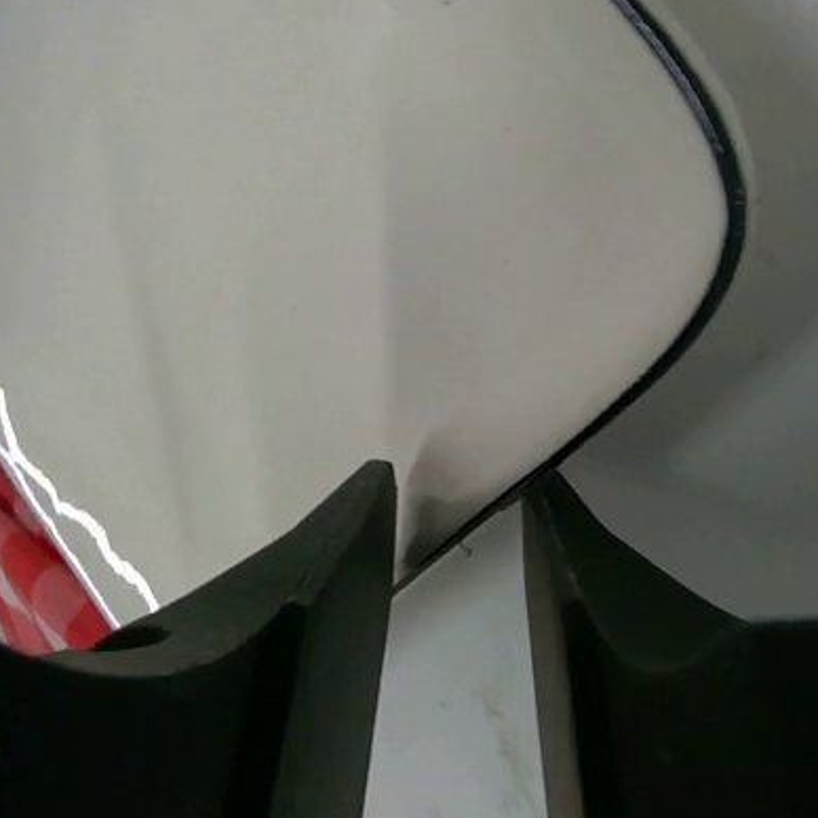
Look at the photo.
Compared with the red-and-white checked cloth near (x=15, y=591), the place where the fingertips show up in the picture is higher.
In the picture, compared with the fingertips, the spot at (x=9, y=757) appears lower.
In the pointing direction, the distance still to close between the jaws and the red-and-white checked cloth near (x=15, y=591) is 6.8 centimeters.
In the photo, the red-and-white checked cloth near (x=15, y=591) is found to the left of the gripper.
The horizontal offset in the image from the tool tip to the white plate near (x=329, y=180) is 2.6 centimeters left.
